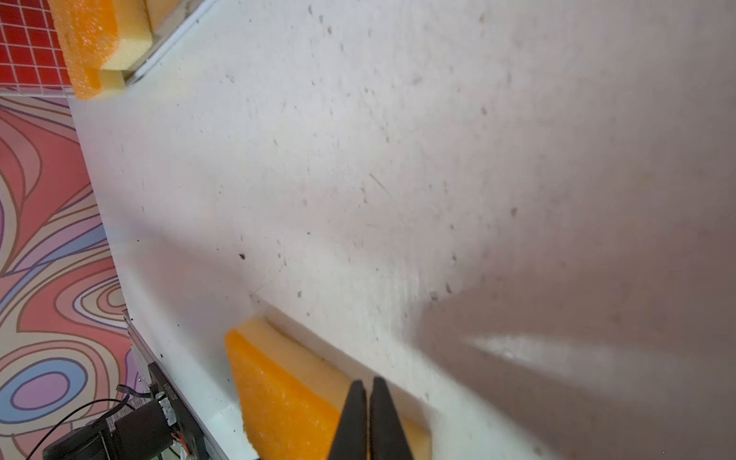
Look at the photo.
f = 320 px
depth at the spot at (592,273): 6.7 centimeters.
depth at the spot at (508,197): 7.3 centimeters.
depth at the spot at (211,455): 37.9 centimeters.
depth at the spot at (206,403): 33.4 centimeters.
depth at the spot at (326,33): 9.7 centimeters.
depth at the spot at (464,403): 10.0 centimeters.
